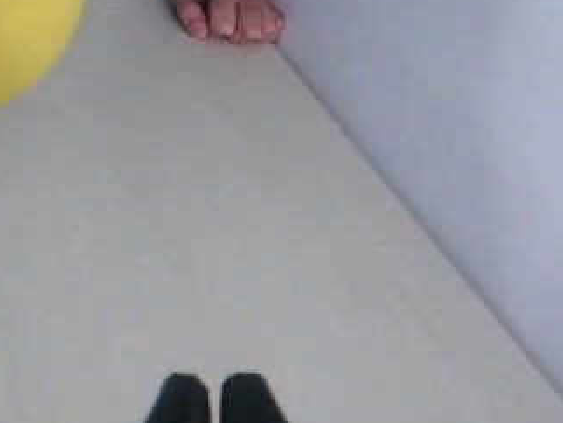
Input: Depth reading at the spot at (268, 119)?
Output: about 66.7 centimetres
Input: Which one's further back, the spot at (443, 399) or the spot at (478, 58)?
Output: the spot at (478, 58)
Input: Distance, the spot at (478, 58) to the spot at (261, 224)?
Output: about 17.2 centimetres
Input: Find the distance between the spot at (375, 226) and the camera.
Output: about 58.9 centimetres
